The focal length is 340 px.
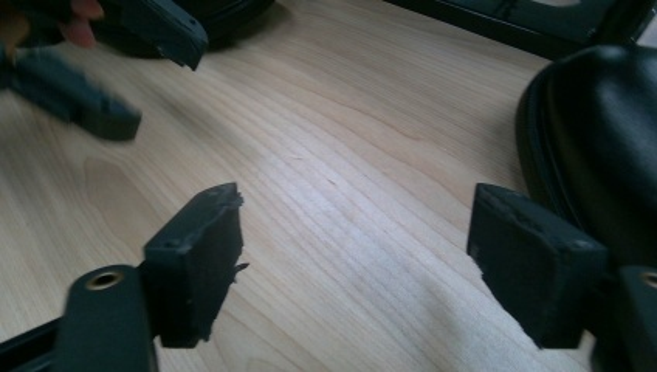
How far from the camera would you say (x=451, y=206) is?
0.155 metres

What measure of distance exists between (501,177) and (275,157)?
114 millimetres

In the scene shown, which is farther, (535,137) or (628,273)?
(535,137)

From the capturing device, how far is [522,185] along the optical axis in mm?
156

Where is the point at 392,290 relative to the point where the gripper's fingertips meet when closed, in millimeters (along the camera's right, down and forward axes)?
(18, 37, 27)

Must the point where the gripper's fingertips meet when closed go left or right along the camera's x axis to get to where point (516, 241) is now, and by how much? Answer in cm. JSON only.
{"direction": "right", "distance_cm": 3.3}

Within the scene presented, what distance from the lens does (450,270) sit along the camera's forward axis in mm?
140

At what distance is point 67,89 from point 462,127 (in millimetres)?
174

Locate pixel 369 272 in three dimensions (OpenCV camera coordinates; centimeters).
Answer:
(1.8, 3.7, 14.5)

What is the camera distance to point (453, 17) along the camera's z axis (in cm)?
22.0

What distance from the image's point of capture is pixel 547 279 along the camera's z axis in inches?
2.59

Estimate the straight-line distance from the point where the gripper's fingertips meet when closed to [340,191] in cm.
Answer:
5.5

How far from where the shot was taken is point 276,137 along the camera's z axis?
0.629 feet

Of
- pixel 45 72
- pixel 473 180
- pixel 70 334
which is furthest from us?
pixel 473 180

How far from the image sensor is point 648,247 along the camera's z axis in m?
0.101

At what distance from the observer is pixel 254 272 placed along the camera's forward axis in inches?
5.98

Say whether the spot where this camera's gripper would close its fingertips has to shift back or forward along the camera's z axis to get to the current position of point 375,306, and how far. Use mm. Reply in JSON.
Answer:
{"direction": "forward", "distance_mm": 25}

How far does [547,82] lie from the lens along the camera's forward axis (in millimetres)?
138

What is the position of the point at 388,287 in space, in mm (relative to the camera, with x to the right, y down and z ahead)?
(25, 43, 140)

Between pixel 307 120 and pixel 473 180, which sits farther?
pixel 307 120

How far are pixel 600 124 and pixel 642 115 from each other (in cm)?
1.1

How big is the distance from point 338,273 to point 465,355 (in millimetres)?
57

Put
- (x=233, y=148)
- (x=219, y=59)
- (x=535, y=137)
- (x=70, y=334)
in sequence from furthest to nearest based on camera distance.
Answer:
(x=219, y=59)
(x=233, y=148)
(x=535, y=137)
(x=70, y=334)

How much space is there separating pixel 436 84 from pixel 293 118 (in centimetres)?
8.5

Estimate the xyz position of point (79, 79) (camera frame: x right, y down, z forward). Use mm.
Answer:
(-90, -38, 121)

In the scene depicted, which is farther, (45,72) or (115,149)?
(115,149)
